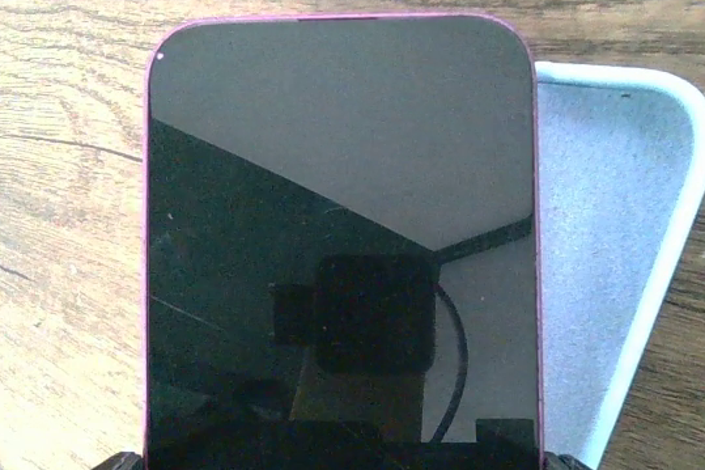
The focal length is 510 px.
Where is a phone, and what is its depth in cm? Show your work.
Position in the image: (343, 445)
Edges: (147, 315), (538, 315)
Size in the image = 538 - 147 = 391 px
True size ~ 6.8 cm
Distance = focal length * true size / size in the image = 510 * 6.8 / 391 = 8.9 cm
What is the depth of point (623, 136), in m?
0.097
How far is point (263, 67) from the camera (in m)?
0.090
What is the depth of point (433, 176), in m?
0.087
